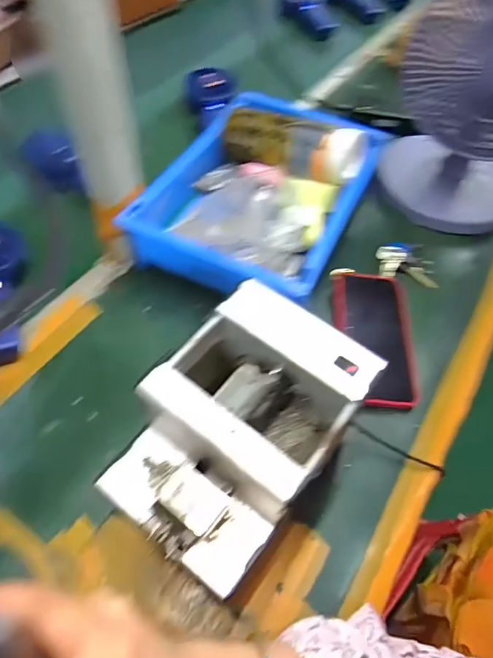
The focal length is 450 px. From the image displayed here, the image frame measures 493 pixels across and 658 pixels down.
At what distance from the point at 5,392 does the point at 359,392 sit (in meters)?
0.34

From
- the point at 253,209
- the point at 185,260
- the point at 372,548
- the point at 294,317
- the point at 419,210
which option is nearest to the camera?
the point at 294,317

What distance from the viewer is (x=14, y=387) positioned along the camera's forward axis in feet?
1.47

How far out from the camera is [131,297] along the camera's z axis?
518 millimetres

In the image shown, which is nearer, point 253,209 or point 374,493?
point 374,493

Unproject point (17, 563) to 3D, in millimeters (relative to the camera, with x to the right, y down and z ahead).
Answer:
(-183, 188, 361)

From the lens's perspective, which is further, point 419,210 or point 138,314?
point 419,210

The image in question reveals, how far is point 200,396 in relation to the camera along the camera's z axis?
0.977 ft

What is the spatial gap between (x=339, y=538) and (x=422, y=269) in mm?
339

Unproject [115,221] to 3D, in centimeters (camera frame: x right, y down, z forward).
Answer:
(-13.8, -11.3, 48.0)

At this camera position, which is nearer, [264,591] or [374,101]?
[264,591]

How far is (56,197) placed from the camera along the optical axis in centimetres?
61.8

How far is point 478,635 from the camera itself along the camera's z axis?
493 millimetres

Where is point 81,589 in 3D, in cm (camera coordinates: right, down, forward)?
(-13.1, 20.8, 35.8)

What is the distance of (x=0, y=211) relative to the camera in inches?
24.15

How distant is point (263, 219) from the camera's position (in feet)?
1.77

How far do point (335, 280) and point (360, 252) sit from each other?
106mm

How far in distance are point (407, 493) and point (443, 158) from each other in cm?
48.7

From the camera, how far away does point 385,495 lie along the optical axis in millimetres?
408

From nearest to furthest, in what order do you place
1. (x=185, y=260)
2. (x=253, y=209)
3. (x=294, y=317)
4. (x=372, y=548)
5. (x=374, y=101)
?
(x=294, y=317), (x=372, y=548), (x=185, y=260), (x=253, y=209), (x=374, y=101)

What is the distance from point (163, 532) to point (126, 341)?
0.737ft

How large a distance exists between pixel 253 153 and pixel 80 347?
0.31 meters

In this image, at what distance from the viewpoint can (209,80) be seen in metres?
0.73
